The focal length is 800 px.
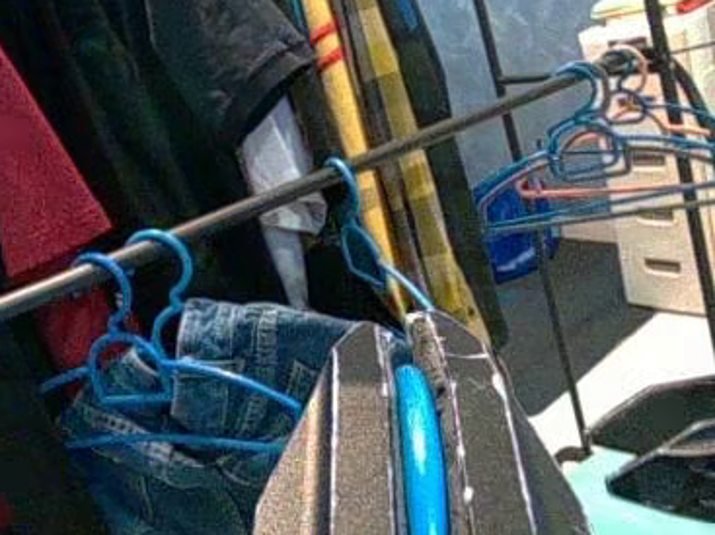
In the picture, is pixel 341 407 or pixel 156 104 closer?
pixel 341 407

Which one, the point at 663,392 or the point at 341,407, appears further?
the point at 663,392

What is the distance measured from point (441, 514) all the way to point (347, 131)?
2.431ft

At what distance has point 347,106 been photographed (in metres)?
0.797

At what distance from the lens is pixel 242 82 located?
717 mm

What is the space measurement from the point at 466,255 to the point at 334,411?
816 mm

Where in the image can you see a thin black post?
(511, 133)

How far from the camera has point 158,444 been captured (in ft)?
1.920

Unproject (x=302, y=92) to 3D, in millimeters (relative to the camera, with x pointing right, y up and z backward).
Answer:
(-53, 168, -756)

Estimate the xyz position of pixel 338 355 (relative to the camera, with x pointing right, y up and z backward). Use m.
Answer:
(-0.002, -0.010, -0.089)

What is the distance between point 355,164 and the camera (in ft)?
2.341

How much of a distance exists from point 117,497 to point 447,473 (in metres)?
0.597

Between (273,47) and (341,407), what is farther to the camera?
(273,47)

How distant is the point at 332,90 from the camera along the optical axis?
31.14 inches

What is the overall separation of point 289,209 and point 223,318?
0.233m

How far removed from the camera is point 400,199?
0.835 metres

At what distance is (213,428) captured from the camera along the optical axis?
0.564 meters

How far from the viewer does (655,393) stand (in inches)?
11.24
